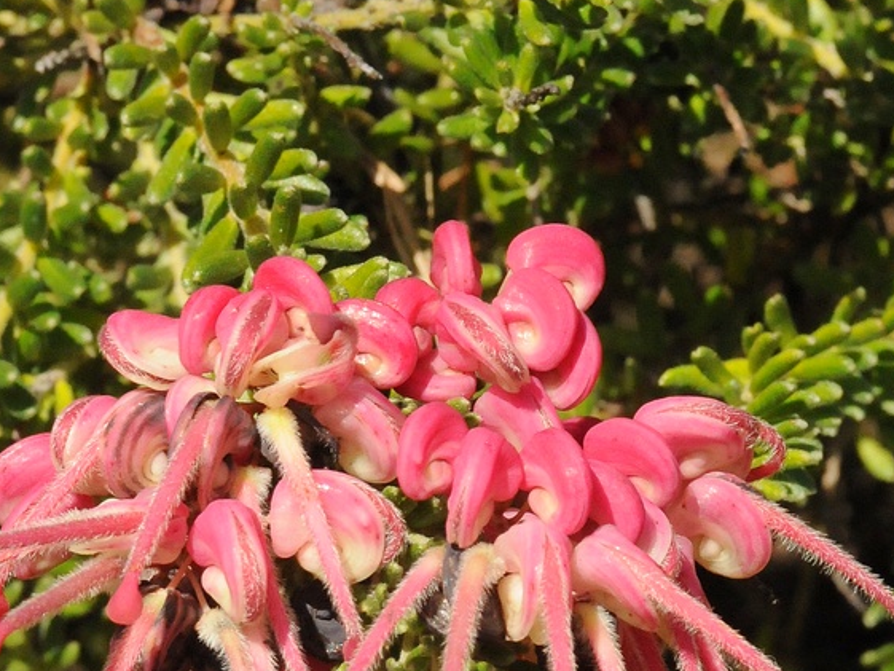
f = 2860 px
Distance between the pink blossom group located at <295, 636> and the pink petal located at <713, 437> please
35 millimeters
Estimate the physical length of the pink petal located at <713, 437> from the picture.
12 millimeters
please estimate depth for the pink petal located at <713, 437>
216 millimeters
